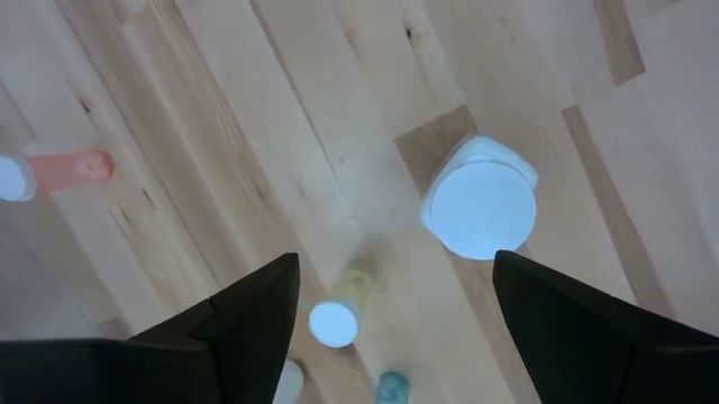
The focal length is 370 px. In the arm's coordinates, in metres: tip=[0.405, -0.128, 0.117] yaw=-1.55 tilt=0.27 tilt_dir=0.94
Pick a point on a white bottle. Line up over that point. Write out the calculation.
White bottle: at (478, 213)
Where the gripper would land: (421, 201)
Gap right in the picture ≈ 0.026 m
Gap up in the picture ≈ 0.010 m (measured parallel to the ground, though from here the point appears below the landing spot)
Picture right, in the arm's axes = (cos(yaw), sin(yaw)) = (cos(-1.55), sin(-1.55)) = (0.021, -1.000)
Picture up, in the arm's axes = (-sin(yaw), cos(yaw)) = (1.000, 0.021)
Move = gap right · picture right + gap up · picture up = 0.026 · (0.021, -1.000) + 0.010 · (1.000, 0.021) = (0.011, -0.026) m
New position = tip + move = (0.405, -0.128) + (0.011, -0.026) = (0.416, -0.154) m
Length of the move = √(0.011² + (-0.026)²) = 0.028 m
Lined up before moving (within 0.02 m)? 0.028 ≥ 0.02, so no
